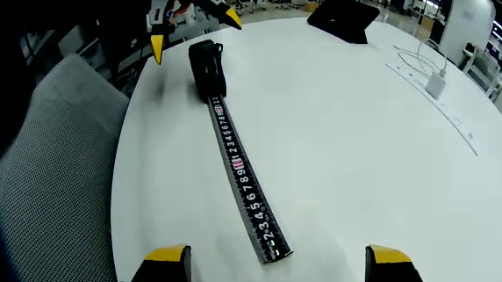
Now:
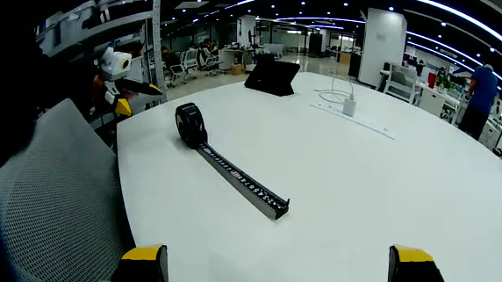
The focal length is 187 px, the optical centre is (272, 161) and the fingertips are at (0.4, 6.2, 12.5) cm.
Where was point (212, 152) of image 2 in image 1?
[224, 111]
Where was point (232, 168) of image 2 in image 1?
[233, 137]
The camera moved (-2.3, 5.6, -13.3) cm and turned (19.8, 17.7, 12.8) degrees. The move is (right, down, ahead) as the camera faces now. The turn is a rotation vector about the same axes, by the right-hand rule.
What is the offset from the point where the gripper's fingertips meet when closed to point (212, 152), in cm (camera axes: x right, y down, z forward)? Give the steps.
In image 1: (224, 111)
Lens distortion: small
Without the rotation = (224, 111) rotated by (-19.8, -17.7, -12.8) degrees = (153, 195)
Shift in x = 153 − 212 = -59 px
Pixels from centre = 153 − 272 = -119 px
Depth = (focal length × move right − pixels from centre × move ahead) ÷ shift = (187 × (-2.3) − (-119) × (-13.3)) ÷ (-59) = (-430.1 − 1582.7) ÷ (-59) = -2012.8 ÷ (-59) = 34.1 cm
Right of the camera ≈ -11.3 cm
Down from the camera ≈ -1.7 cm
From the fingertips = (right, down, depth) − fingertips = (-11.3, -1.7, 34.1) − (0.4, 6.2, 12.5) = (-11.7, -7.9, 21.6) cm
Between the fingers? no
